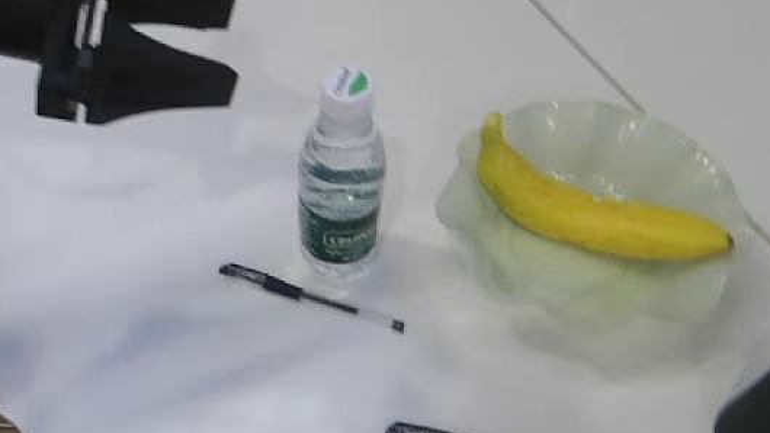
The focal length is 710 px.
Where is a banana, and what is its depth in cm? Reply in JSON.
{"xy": [554, 208], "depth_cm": 55.1}
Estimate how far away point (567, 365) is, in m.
0.520
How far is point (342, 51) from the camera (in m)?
0.708
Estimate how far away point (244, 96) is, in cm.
67.8
